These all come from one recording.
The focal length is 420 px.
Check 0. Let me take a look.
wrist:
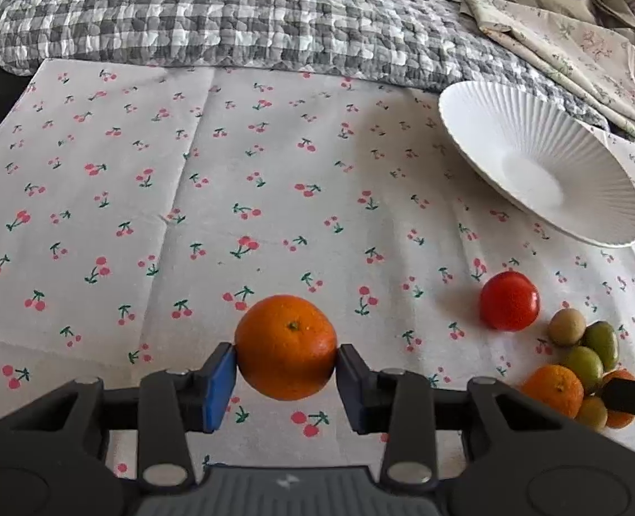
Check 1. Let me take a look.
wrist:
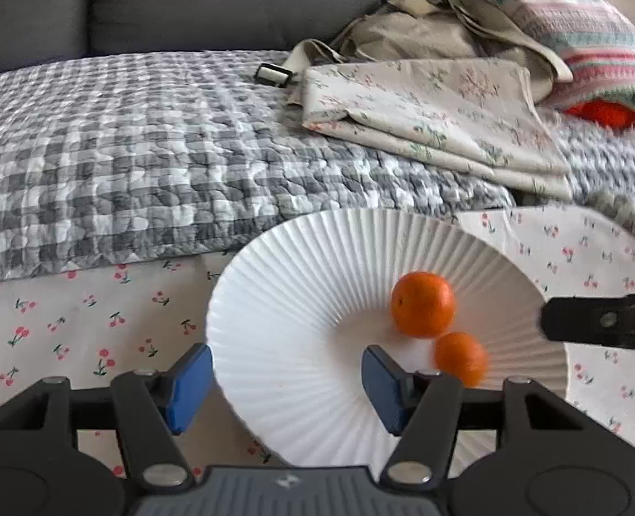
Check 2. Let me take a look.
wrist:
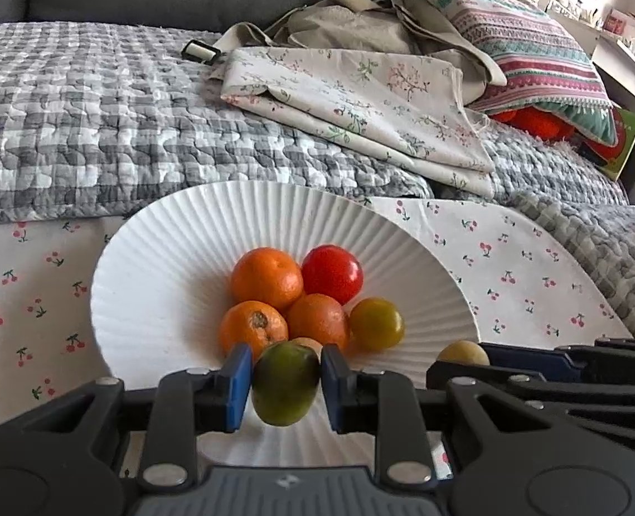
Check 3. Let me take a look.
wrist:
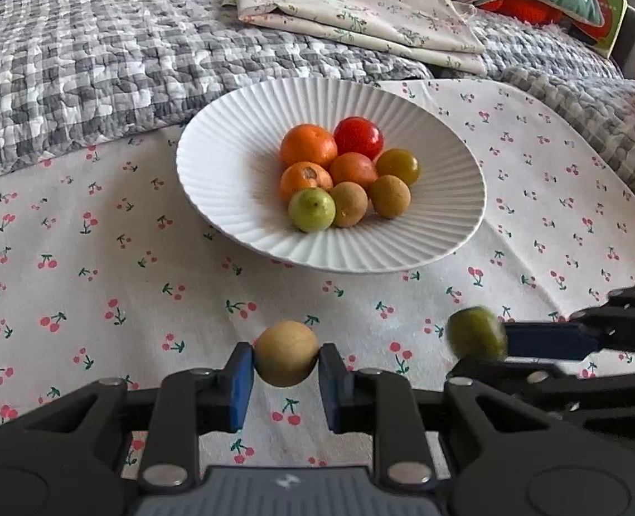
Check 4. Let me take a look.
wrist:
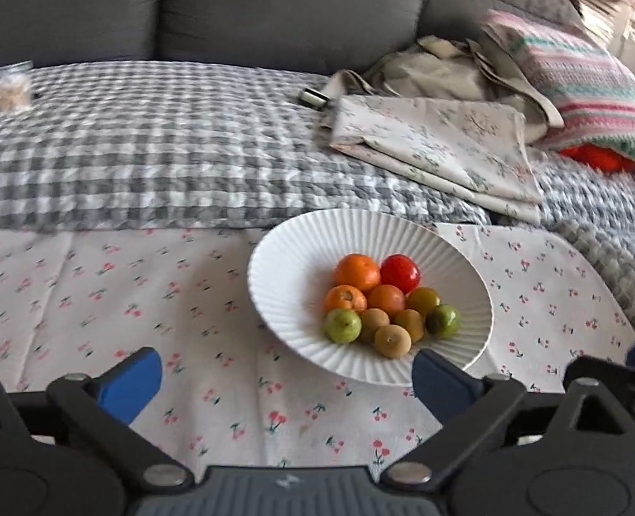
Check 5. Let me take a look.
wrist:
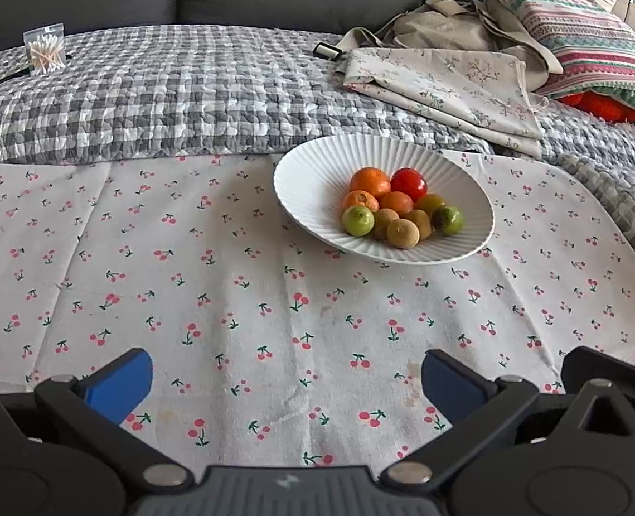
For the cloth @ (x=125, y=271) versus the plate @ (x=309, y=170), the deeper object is the plate.
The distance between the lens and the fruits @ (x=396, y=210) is 15 in.
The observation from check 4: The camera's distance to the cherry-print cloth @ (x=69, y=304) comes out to 13 in.
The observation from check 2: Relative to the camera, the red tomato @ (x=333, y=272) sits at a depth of 10 in.
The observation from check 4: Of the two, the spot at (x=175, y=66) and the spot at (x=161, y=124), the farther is the spot at (x=175, y=66).
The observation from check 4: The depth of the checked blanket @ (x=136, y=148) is 17 in.
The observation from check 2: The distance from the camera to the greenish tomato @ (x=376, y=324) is 9 in.
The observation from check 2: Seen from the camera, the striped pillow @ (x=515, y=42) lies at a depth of 22 in.
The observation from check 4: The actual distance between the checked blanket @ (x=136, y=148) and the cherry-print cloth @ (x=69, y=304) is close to 8 in.
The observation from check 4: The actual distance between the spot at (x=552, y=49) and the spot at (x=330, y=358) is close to 29 in.
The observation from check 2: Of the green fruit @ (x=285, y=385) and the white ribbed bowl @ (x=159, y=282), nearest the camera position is the green fruit.
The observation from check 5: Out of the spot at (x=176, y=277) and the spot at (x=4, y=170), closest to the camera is the spot at (x=176, y=277).
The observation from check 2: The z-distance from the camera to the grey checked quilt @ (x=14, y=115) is 10 in.
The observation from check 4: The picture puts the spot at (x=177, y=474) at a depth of 2 in.
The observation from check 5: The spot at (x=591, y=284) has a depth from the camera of 15 in.
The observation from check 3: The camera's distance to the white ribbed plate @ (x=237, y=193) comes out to 11 in.
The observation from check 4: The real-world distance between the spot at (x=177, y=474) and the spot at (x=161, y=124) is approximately 19 in.
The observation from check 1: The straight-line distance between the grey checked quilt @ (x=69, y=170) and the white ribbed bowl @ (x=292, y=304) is 8 in.
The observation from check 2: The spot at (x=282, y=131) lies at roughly 14 in from the camera.
